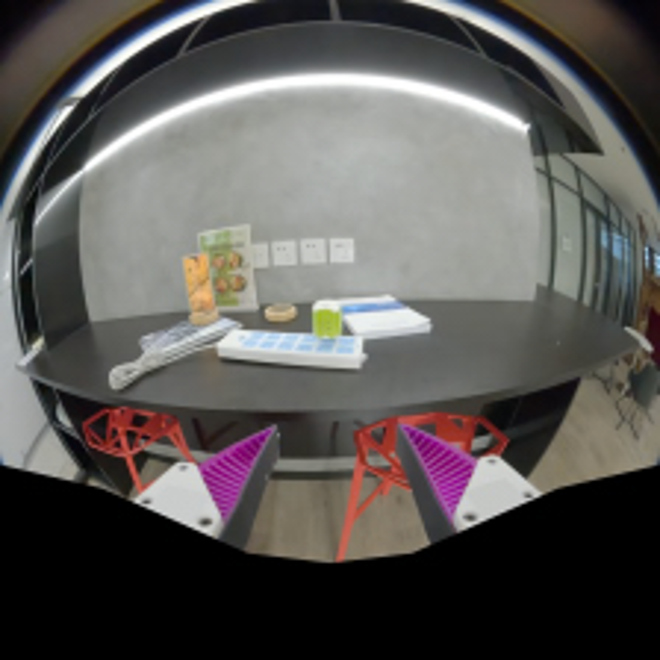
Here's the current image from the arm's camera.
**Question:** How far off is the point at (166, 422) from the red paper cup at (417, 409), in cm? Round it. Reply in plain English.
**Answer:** I can't find the red paper cup in this picture.

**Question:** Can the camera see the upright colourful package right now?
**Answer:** yep

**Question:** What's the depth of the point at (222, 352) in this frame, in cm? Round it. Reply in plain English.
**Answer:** The point at (222, 352) is at a depth of 55 cm.

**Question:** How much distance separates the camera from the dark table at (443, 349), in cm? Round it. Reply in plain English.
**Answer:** Judging by eye, the dark table at (443, 349) is 57 cm from the camera.

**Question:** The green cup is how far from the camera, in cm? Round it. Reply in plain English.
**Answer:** The green cup is at a depth of 52 cm.

